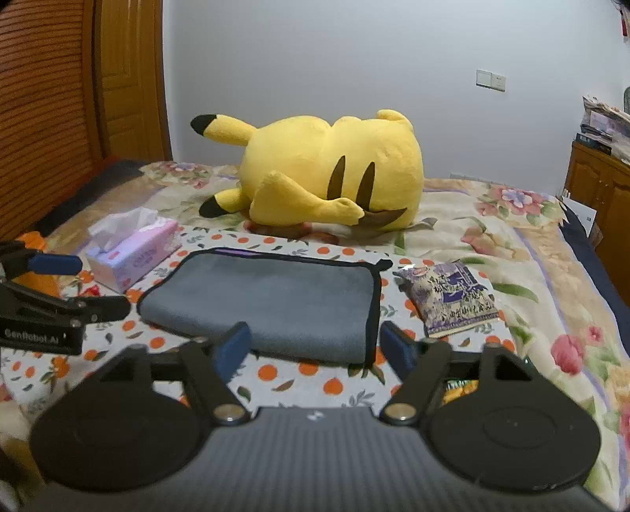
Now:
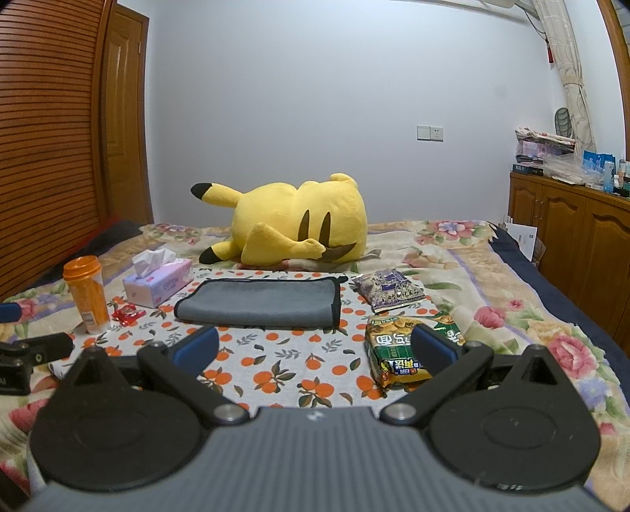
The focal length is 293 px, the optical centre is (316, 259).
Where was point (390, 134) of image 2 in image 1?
[445, 74]
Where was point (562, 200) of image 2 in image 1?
[628, 189]
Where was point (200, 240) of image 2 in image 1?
[209, 183]
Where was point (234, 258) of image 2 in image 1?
[244, 212]
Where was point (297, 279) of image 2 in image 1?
[320, 257]
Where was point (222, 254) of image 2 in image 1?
[228, 205]
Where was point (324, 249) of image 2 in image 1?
[362, 214]
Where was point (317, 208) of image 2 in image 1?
[357, 155]
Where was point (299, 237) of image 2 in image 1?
[329, 194]
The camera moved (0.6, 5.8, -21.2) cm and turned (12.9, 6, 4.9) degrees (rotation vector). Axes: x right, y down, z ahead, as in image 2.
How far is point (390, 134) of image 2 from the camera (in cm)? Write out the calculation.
In image 1: (445, 74)
Lens distortion: too large to triangulate
Depth ≈ 164.2 cm
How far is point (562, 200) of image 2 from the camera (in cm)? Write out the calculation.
In image 1: (628, 189)
Lens distortion: too large to triangulate
Depth ≈ 104.9 cm
